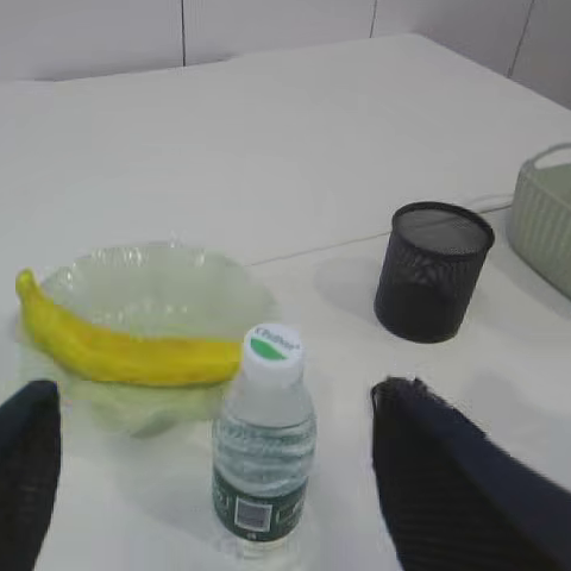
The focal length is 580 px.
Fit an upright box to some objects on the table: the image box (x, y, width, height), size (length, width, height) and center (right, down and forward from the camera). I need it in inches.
clear plastic water bottle: [213, 324, 103, 222]; [2.1, 1.5, 7.0]; [-0.6, 4.0, 13.5] in

